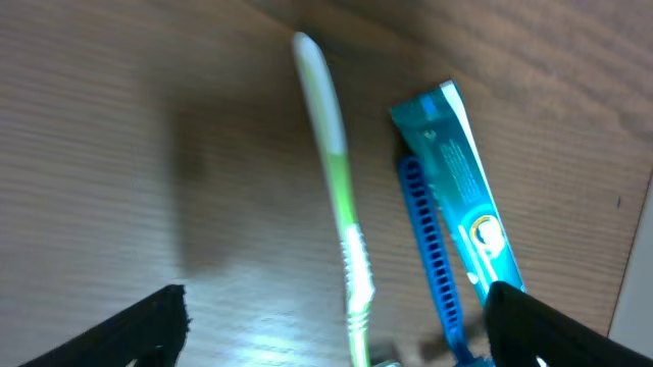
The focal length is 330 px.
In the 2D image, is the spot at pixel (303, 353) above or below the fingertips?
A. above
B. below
B
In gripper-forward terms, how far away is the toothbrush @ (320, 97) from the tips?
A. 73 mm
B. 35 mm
A
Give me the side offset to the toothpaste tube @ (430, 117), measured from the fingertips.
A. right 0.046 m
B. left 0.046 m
A
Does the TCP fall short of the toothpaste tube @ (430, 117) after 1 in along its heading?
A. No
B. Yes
B
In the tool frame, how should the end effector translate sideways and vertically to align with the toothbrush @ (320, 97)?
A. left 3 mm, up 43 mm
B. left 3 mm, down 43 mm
A
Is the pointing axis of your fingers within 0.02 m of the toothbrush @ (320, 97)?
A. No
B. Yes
A
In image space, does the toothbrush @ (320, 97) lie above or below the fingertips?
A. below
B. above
B
